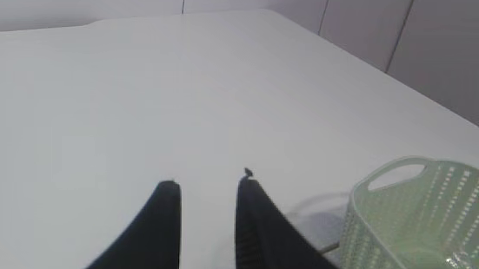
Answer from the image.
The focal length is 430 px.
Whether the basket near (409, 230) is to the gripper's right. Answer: Yes.
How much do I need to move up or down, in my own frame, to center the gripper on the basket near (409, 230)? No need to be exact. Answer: Down: 18 cm.
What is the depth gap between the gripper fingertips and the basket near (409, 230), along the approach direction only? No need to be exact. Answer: Roughly 22 cm.
